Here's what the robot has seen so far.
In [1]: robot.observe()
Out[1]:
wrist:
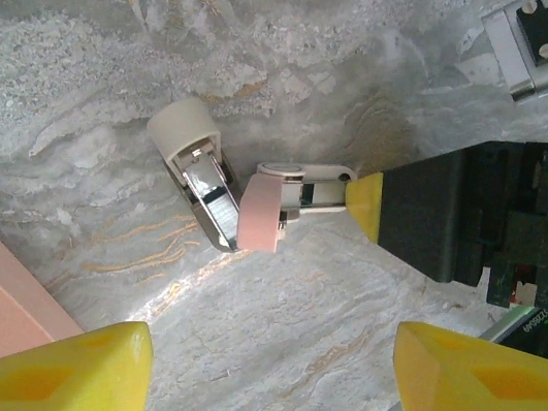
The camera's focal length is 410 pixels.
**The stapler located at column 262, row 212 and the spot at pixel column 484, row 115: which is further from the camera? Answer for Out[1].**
The spot at pixel column 484, row 115

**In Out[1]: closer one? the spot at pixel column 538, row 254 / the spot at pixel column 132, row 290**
The spot at pixel column 538, row 254

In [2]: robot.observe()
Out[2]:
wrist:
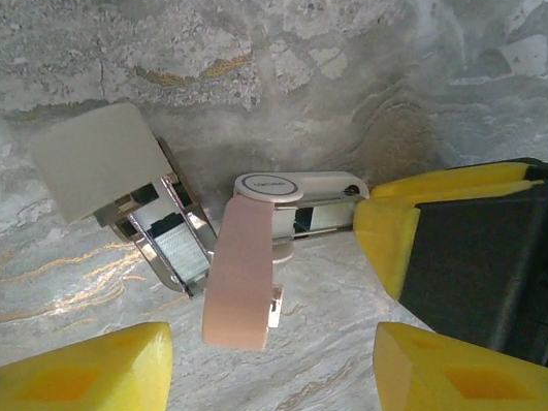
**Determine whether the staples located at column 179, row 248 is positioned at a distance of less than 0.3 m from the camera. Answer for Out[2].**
Yes

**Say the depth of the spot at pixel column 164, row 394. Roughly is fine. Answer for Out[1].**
Approx. 0.25 m

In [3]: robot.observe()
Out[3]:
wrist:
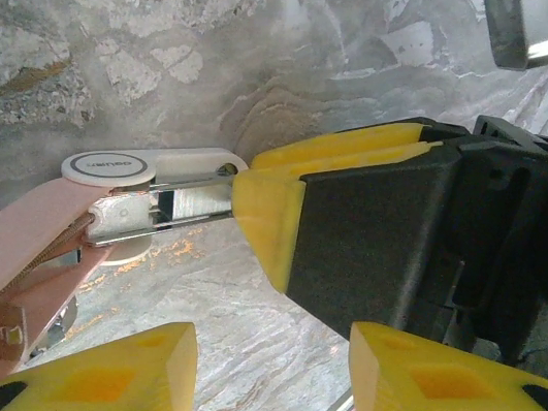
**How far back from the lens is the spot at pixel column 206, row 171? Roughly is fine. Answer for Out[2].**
Approx. 0.15 m

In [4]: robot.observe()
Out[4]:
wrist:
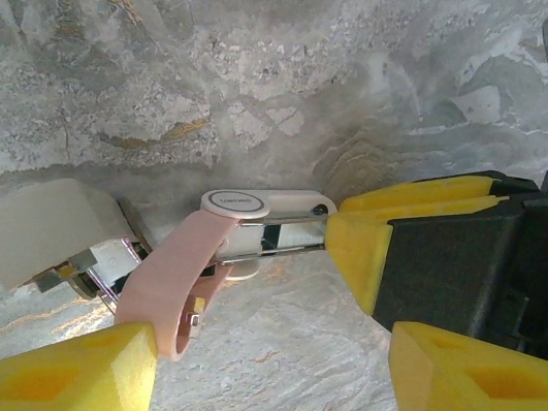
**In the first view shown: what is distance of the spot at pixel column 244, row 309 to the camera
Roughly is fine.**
Approx. 0.25 m

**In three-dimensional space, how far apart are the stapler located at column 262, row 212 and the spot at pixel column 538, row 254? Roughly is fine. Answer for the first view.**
Approx. 0.10 m

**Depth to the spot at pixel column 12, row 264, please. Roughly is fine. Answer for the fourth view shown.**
Approx. 0.07 m

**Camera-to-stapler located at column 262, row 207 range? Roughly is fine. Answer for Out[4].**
Approx. 0.15 m

